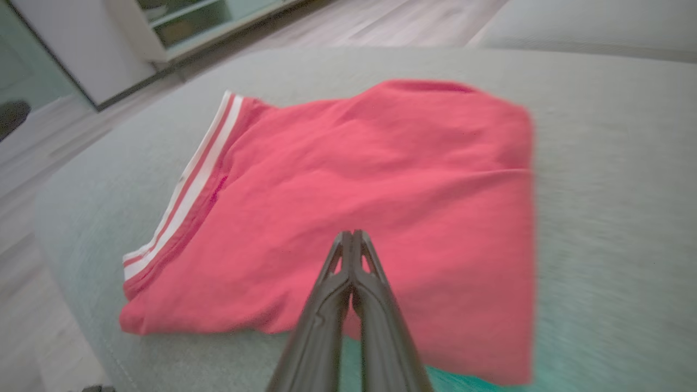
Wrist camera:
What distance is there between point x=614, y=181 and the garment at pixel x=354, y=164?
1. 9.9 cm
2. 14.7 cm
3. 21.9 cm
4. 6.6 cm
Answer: 2. 14.7 cm
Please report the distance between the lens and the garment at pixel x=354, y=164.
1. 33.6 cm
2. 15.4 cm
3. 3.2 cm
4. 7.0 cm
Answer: 2. 15.4 cm
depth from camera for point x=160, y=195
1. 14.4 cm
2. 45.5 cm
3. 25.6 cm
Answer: 3. 25.6 cm
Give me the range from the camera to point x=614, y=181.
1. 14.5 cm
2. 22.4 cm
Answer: 1. 14.5 cm
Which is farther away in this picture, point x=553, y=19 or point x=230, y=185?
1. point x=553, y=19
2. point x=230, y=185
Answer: 1. point x=553, y=19
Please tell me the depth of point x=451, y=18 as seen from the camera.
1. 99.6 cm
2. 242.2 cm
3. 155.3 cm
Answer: 3. 155.3 cm
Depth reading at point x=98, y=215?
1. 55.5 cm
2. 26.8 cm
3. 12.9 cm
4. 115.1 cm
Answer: 2. 26.8 cm
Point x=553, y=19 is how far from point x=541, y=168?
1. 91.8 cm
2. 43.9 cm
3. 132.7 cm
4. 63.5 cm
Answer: 2. 43.9 cm
